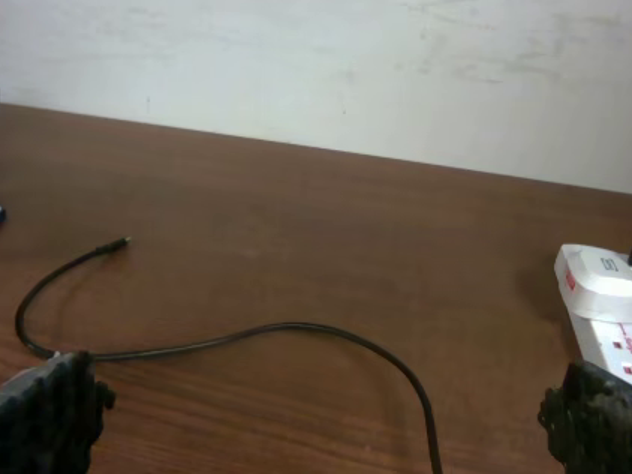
What's the horizontal offset of the white adapter at [620, 299] from the tool tip in this view?
Answer:
Right: 0.197 metres
How far is it, along the gripper's heading, from the fingertips to the white adapter at [620, 299]?
Answer:
About 0.203 metres
